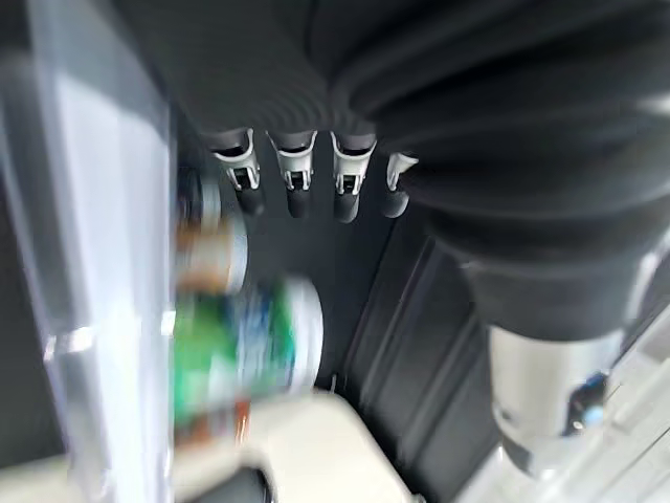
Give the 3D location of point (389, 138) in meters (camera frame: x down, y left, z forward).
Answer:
(-0.026, -0.009, 0.065)

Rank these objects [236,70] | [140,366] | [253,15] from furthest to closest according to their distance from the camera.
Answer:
[140,366] > [236,70] > [253,15]

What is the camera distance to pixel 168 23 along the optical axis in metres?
0.060

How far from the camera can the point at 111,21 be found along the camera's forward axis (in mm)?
66

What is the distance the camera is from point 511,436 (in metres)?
0.085

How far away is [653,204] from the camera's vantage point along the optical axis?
0.054 metres

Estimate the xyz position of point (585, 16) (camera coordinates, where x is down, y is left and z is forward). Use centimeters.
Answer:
(-3.2, -3.0, 4.1)

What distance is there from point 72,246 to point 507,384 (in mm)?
122

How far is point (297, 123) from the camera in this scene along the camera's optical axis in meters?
0.084

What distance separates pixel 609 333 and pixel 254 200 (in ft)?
0.536

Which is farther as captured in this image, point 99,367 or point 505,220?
point 99,367

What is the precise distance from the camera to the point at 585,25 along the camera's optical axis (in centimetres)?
3.9

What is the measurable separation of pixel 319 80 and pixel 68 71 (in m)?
0.052

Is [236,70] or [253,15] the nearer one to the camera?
[253,15]

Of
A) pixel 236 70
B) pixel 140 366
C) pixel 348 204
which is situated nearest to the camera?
pixel 236 70

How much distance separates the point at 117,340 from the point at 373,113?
0.104 meters

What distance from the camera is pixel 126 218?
9.5cm

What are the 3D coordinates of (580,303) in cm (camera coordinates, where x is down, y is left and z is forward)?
(0.6, -4.6, 6.4)

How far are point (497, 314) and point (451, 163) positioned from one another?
41mm

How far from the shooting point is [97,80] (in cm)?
7.1

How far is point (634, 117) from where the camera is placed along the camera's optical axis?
45 mm

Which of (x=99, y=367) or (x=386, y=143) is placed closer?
(x=386, y=143)
